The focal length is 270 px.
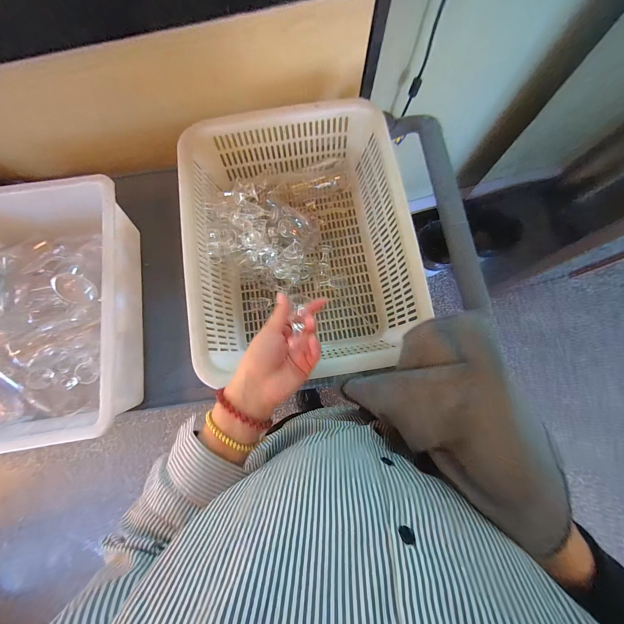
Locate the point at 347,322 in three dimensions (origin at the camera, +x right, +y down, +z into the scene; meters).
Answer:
(0.066, 0.019, 0.511)

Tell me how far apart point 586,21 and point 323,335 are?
1.032 metres

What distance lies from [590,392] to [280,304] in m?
1.588

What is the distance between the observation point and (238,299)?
20.38 inches

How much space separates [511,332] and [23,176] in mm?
1820

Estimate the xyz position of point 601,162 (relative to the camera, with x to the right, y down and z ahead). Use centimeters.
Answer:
(124.5, -64.1, 117.5)

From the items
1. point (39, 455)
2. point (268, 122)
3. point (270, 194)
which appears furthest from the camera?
point (39, 455)

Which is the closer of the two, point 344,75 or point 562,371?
point 344,75

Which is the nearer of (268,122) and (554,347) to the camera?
(268,122)

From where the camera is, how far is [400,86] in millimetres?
708

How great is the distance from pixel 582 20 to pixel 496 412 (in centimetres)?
108.6

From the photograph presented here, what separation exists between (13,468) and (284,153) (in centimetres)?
181.5

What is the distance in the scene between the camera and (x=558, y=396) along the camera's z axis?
126.2 cm

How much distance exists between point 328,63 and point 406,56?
24.3 cm

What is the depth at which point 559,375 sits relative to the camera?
1.274m

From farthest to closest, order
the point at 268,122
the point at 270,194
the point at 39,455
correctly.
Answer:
the point at 39,455 > the point at 270,194 > the point at 268,122

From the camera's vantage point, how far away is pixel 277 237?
1.620ft

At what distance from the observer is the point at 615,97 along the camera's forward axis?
41.08 inches

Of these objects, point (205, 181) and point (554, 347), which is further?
point (554, 347)

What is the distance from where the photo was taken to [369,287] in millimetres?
521

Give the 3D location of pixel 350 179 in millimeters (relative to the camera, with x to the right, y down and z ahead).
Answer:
(80, -275, 567)

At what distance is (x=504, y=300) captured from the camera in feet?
4.219

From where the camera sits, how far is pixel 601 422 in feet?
3.884
